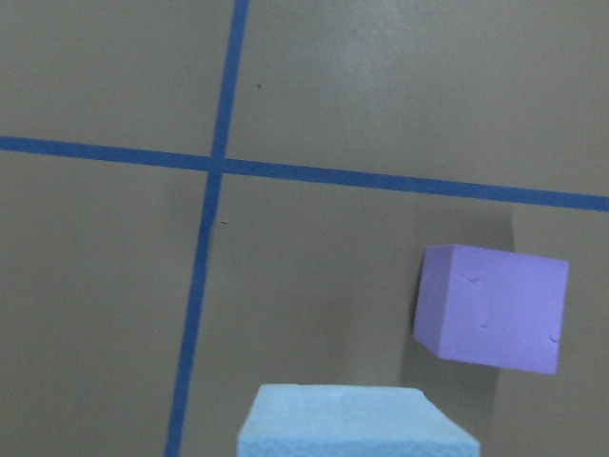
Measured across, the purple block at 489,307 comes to seventy-five millimetres.
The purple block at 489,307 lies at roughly two hundred nineteen millimetres from the camera.
